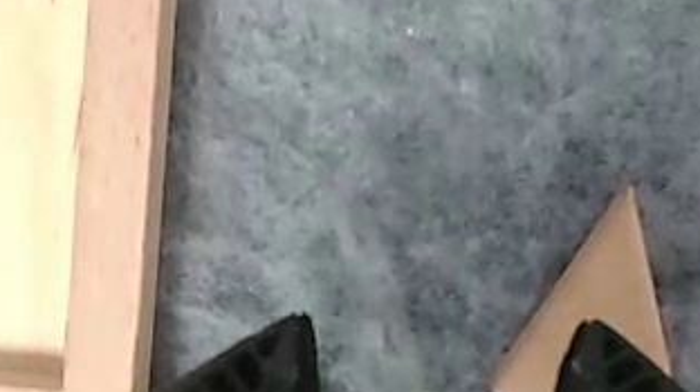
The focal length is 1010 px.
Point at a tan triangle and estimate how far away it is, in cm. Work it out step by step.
Location: (606, 285)
Opposite edges: (555, 286), (670, 367)
Size in the image = sqrt((670 - 555)^2 + (367 - 286)^2) = 141 px
True size: about 2.0 cm
Distance from the camera = focal length * true size / size in the image = 1010 * 2.0 / 141 = 14.3 cm
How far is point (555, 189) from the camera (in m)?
0.146
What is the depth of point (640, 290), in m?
0.139
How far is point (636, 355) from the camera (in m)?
0.117
